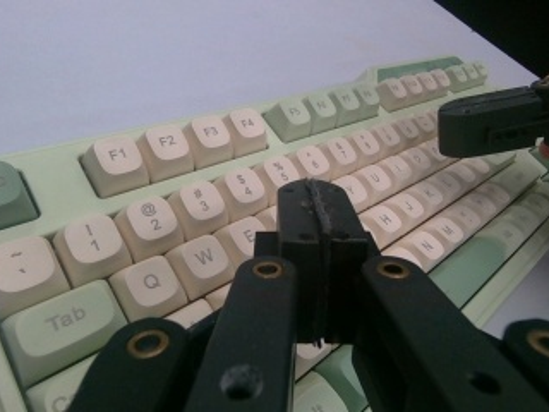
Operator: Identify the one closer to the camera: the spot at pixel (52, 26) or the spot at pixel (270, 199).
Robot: spot at pixel (270, 199)
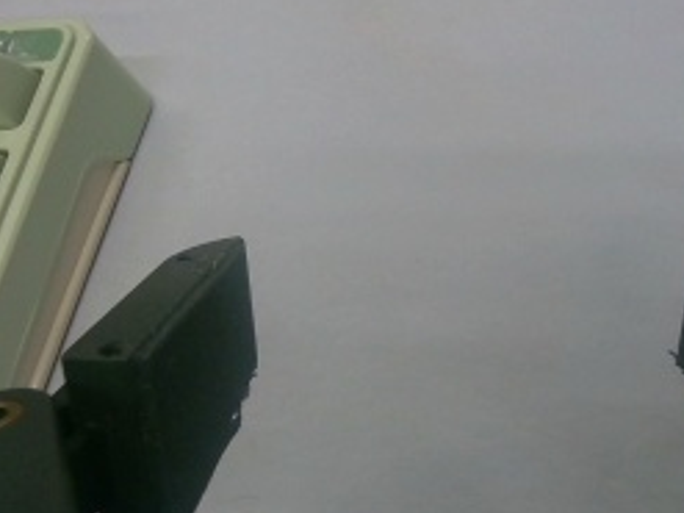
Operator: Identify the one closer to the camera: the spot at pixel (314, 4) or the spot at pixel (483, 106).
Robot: spot at pixel (483, 106)
